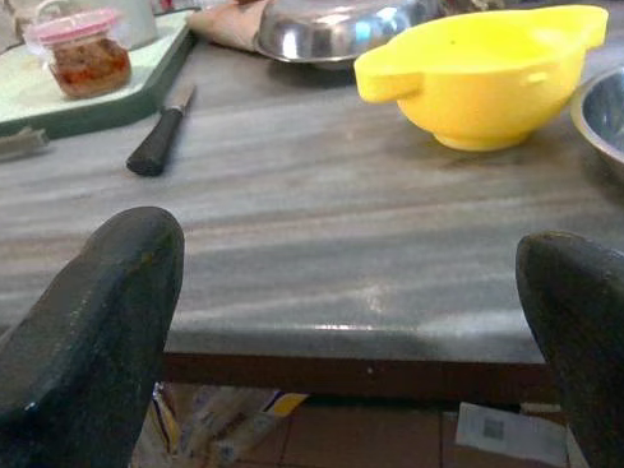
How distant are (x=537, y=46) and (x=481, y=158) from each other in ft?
0.258

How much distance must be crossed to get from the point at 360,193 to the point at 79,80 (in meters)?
0.280

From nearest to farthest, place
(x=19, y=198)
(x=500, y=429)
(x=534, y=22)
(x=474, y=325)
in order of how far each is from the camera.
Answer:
(x=474, y=325) → (x=534, y=22) → (x=19, y=198) → (x=500, y=429)

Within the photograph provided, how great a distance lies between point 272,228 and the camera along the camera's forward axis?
258 millimetres

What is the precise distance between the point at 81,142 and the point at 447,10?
0.363 m

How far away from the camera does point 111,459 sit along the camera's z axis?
7.2cm

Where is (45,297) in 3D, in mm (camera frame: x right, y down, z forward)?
(-34, 8, 67)

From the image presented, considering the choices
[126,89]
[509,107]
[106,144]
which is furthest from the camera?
[126,89]

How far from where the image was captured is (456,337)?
0.187 meters

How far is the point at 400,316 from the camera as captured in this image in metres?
0.195

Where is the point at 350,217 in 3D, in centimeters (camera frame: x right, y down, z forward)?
(1.9, -0.8, 25.4)

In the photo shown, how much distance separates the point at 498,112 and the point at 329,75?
0.210m

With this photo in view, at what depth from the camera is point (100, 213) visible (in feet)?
0.991

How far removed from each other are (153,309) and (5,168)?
36.6 centimetres

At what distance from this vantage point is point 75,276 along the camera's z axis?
0.232 feet

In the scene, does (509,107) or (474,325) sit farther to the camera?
(509,107)

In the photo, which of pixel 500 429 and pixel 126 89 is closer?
pixel 126 89

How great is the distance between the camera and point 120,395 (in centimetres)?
7.3

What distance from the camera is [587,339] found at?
0.076 metres

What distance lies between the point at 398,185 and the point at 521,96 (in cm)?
7.3

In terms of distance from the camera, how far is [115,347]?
2.73 inches

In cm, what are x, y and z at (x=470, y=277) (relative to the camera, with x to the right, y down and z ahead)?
(6.3, 1.7, 20.5)

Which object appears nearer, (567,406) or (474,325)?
(567,406)
